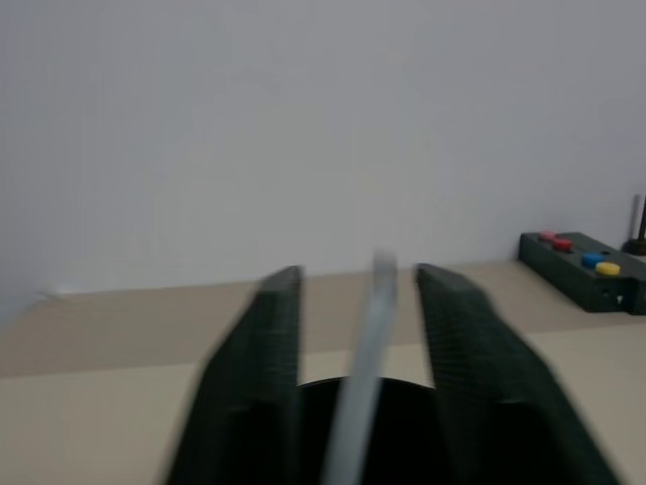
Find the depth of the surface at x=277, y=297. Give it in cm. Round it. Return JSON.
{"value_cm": 8}
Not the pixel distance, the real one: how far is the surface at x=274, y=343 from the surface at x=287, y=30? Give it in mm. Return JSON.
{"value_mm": 488}
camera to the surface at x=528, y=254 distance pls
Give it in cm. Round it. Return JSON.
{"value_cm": 58}
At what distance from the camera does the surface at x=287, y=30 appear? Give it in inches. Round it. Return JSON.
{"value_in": 19}
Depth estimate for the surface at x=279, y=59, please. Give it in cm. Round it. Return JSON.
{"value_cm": 48}
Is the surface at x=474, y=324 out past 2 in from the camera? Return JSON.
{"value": true}
